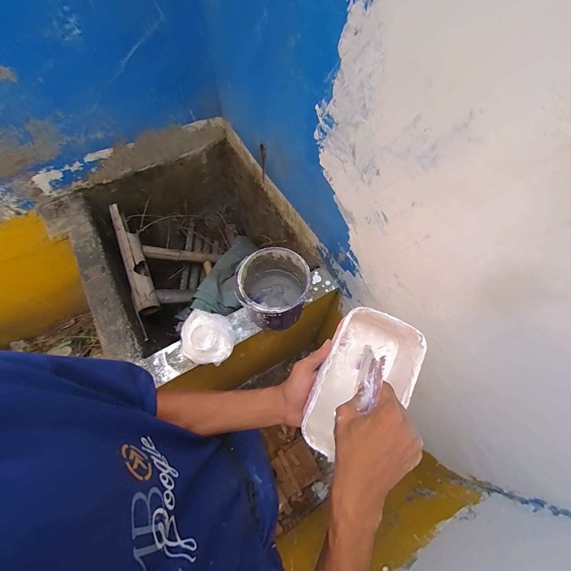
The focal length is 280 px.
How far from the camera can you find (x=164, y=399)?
0.41 meters

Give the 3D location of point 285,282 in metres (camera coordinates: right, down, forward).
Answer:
(-0.001, -0.008, 0.907)

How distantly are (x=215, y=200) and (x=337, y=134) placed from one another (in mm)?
1090

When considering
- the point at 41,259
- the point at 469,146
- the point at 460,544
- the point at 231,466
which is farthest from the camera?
the point at 41,259

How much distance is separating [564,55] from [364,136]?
0.29 m

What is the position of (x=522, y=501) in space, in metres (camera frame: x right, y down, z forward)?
(0.494, 0.449, 0.584)

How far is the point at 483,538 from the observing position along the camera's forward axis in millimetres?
561

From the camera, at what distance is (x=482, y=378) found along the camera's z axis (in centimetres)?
55.0

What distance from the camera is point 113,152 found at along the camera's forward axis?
1080mm

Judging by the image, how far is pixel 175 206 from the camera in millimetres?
1398

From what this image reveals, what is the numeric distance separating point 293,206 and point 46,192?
3.039 ft

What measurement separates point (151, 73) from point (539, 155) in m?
1.15

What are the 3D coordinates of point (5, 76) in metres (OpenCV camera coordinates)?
(-0.766, -0.571, 0.767)

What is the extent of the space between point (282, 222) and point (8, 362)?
0.99 meters

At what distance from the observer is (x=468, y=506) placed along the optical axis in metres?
0.68

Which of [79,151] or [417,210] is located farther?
[79,151]

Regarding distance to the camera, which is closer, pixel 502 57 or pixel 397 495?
pixel 502 57

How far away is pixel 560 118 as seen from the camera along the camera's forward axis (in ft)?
0.89

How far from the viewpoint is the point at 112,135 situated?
3.436 ft

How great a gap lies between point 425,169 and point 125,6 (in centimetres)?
100.3

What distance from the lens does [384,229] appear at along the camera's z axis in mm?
579

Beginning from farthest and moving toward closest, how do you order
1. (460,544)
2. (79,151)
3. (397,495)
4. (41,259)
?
(41,259), (79,151), (397,495), (460,544)
